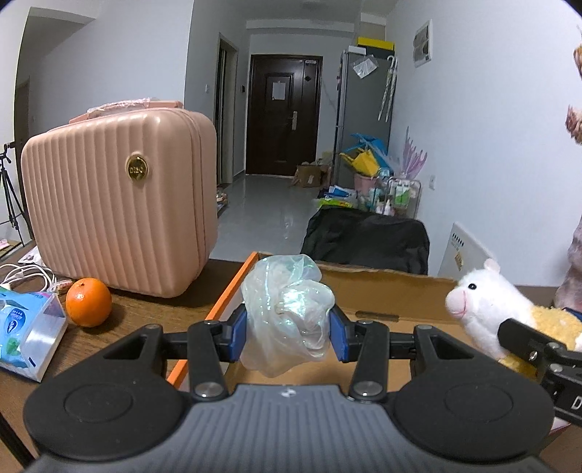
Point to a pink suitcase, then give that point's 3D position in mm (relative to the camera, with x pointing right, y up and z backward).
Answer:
[116,200], at (-192, 48, -257)

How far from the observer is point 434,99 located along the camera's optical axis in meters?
1.405

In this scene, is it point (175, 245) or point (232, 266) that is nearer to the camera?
point (175, 245)

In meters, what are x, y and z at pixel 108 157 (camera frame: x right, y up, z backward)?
(-0.196, 0.093, -0.236)

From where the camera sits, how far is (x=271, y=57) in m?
3.650

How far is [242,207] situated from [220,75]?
1789mm

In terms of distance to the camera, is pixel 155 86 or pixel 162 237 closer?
pixel 162 237

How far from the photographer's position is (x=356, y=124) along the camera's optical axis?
2.504 m

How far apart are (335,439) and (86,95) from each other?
3435mm

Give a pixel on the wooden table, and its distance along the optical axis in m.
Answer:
(153, 309), 0.308 m

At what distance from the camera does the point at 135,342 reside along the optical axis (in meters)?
0.082

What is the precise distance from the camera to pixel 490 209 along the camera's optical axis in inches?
35.32

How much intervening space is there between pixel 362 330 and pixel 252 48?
4759 mm

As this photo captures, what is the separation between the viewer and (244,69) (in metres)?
3.567

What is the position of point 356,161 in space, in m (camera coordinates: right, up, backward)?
(0.613, 0.757, -2.379)

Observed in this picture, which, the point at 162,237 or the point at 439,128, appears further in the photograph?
the point at 439,128

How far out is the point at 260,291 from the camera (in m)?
0.127

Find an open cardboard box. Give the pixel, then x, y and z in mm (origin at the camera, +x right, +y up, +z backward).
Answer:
(382, 291), at (112, -58, -312)

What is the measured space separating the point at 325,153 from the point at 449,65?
3210 millimetres

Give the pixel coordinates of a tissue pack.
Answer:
(29, 335)

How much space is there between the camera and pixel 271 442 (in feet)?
0.139
